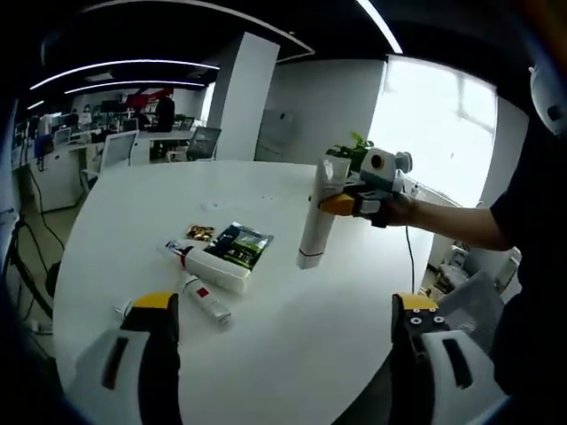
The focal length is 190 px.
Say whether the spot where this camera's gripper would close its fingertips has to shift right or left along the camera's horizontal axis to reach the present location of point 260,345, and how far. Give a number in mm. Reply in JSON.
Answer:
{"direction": "left", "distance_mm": 36}

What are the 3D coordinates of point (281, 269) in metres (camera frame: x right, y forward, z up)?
(-0.012, 0.373, -0.118)

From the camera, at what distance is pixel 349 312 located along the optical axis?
298 millimetres

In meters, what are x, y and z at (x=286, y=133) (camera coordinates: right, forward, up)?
(-0.010, 3.231, 1.458)

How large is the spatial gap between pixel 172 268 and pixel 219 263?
10.3cm

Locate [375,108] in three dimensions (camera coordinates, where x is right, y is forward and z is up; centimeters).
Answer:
(124.7, 213.9, 147.4)

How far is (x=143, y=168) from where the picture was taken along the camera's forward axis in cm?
72.1

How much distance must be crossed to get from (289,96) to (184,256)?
3.678 meters

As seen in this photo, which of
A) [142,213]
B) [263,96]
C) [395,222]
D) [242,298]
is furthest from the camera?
[263,96]

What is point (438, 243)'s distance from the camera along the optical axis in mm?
1815

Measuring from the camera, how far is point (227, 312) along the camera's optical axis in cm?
23.1

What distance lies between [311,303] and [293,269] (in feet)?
0.298

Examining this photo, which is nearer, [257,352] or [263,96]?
[257,352]

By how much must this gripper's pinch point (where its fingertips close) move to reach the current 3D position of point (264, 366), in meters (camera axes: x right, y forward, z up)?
(-0.028, 0.061, -0.154)

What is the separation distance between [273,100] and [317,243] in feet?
13.041

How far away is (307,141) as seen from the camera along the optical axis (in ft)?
9.947

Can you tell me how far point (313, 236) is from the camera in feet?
0.889

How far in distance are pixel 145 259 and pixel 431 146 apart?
2721mm

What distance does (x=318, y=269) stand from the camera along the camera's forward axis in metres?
0.399

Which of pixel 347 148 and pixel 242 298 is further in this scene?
pixel 347 148

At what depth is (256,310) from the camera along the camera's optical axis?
0.271 metres

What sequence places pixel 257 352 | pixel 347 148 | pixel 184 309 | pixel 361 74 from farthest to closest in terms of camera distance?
1. pixel 361 74
2. pixel 347 148
3. pixel 184 309
4. pixel 257 352

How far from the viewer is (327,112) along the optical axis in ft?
8.768

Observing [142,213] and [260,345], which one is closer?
[260,345]

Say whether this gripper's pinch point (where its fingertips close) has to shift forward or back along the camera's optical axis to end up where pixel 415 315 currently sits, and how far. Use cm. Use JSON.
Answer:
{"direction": "back", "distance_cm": 5.6}

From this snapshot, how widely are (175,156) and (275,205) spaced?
186.2cm

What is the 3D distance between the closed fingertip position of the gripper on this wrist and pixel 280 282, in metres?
0.232
